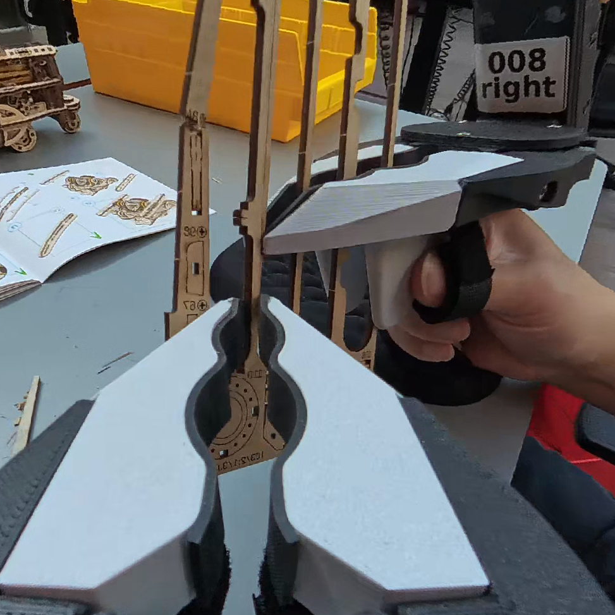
(1) Say how far point [146, 367] is from point [160, 537]. Answer in cm. Answer in JSON.
Solution: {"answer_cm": 4.2}
(2) what is the distance from camera to point [517, 376] minus the distance to point [146, 367]
Answer in cm. Answer in JSON.
Solution: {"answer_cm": 16.0}
(3) Depth reading at point [371, 347]? Answer in cm. Answer in JSON.
Solution: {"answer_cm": 19.4}
(4) Which object has the greater depth, point [306, 231] or point [160, 537]? Answer in JSON.
Solution: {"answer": "point [306, 231]"}
